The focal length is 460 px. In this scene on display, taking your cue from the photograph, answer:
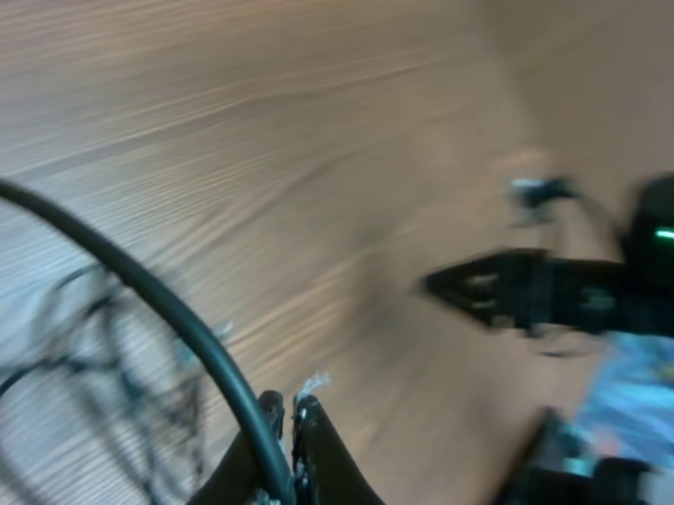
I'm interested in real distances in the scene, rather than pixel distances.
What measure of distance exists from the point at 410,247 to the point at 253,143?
0.259 m

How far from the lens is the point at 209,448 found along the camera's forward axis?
39.6 centimetres

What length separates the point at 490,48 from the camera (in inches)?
37.03

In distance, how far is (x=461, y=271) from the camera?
41.7 cm

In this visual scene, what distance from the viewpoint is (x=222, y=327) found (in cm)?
43.1

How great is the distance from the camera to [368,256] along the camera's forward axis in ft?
1.908

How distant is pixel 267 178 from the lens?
50.9cm

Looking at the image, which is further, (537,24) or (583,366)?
(537,24)

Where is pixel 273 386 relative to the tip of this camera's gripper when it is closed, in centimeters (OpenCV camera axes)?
(-5.4, 10.0, 35.7)

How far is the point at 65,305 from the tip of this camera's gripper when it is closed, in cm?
32.9

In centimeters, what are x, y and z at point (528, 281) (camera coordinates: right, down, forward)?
(15.5, 2.4, 38.8)

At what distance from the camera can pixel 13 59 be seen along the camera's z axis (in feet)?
1.198

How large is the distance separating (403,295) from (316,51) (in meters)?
0.346

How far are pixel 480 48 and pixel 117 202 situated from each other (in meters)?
0.785

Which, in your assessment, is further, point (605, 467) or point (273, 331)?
point (605, 467)

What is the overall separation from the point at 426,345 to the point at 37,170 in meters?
0.483

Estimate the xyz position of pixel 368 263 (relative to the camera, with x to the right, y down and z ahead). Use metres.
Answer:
(0.038, 0.013, 0.579)

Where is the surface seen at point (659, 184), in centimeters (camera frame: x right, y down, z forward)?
(22.7, -4.8, 34.3)

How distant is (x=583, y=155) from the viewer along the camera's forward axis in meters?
0.961

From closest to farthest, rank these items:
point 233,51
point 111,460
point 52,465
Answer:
point 52,465 < point 111,460 < point 233,51

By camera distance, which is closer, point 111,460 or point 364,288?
point 111,460

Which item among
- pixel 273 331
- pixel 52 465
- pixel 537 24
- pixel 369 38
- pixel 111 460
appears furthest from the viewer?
pixel 537 24

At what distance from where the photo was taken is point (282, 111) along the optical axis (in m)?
0.548

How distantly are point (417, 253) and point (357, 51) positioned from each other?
306 mm

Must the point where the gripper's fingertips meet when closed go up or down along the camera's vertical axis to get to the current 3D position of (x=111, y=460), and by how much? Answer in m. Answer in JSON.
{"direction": "down", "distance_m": 0.132}

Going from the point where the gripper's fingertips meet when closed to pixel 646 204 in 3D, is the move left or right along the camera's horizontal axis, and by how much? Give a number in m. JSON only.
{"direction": "right", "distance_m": 0.222}

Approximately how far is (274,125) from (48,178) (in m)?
0.257
